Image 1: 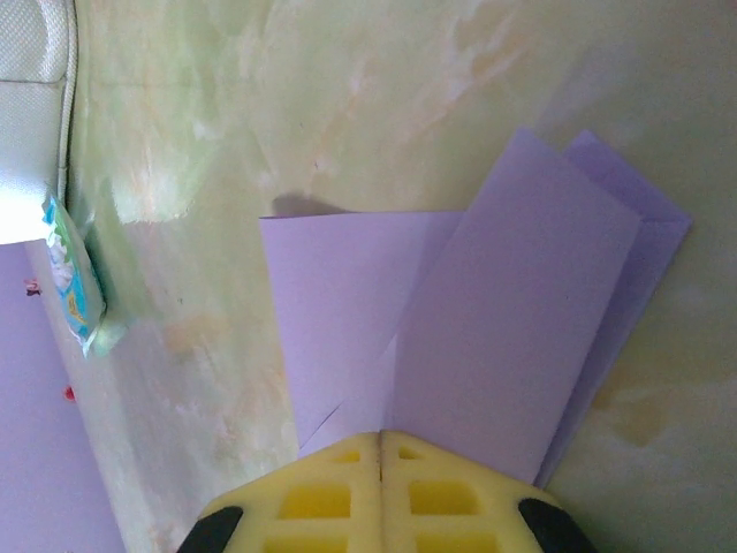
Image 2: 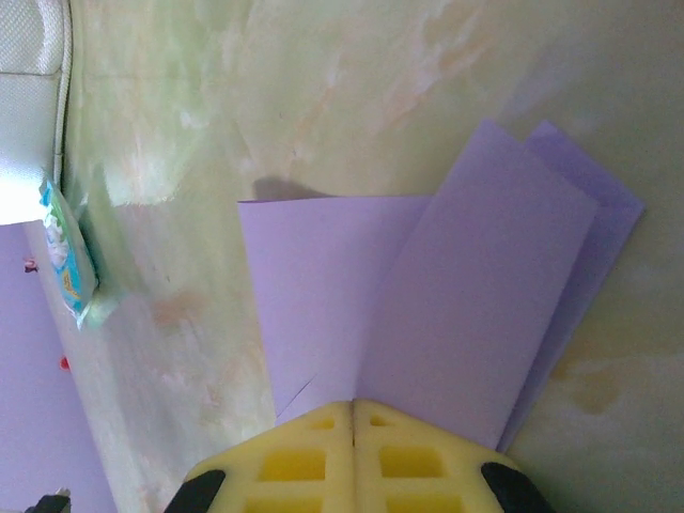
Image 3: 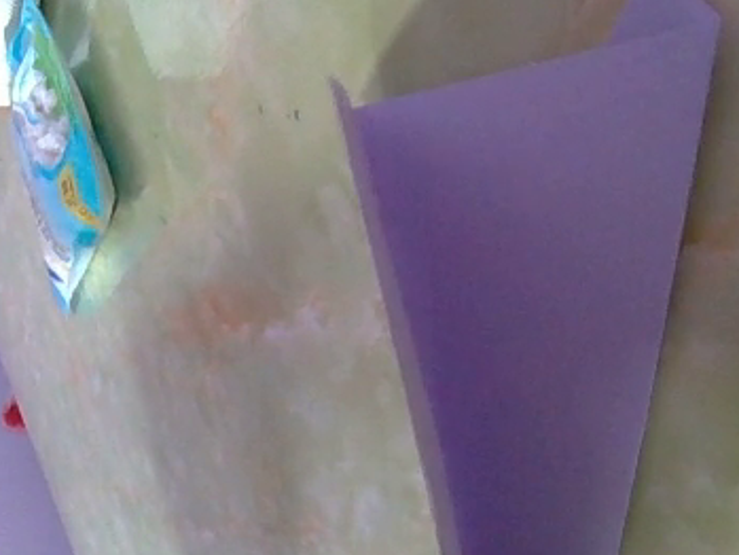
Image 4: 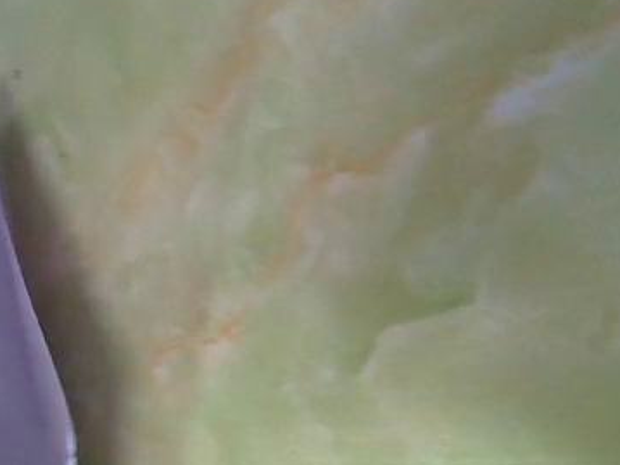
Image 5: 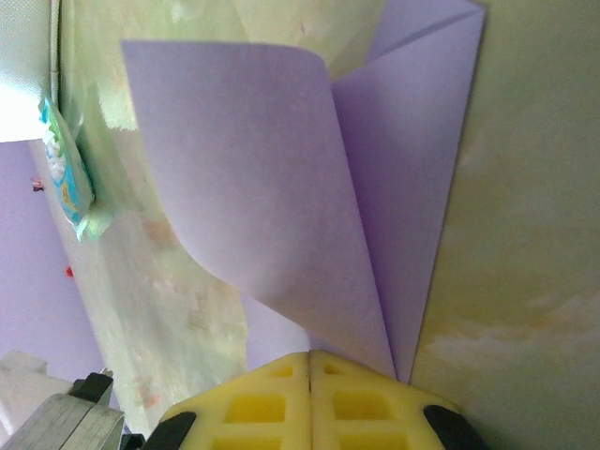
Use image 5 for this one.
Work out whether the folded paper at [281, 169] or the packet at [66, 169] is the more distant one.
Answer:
Looks like the packet.
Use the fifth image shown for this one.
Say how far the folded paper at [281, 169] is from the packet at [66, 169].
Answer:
Around 24 centimeters, point to point.
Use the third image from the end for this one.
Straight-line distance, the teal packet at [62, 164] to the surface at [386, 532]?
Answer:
~17 centimeters
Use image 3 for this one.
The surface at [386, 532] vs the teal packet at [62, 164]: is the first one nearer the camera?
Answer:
Yes
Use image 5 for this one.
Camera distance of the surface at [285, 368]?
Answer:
8 centimeters.
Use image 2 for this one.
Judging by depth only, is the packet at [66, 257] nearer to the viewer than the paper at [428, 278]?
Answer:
No
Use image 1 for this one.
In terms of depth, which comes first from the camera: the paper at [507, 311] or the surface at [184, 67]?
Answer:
That's the paper at [507, 311].
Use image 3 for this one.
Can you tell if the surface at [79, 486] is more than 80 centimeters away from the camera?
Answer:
No
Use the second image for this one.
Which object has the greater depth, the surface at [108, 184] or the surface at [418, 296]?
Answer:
The surface at [108, 184] is further.
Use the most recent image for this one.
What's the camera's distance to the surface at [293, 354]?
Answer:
Estimated at 9 centimeters.
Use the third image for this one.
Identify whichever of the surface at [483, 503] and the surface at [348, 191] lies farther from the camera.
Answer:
The surface at [348, 191] is further away.
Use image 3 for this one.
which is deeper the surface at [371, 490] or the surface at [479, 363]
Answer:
That would be the surface at [371, 490].
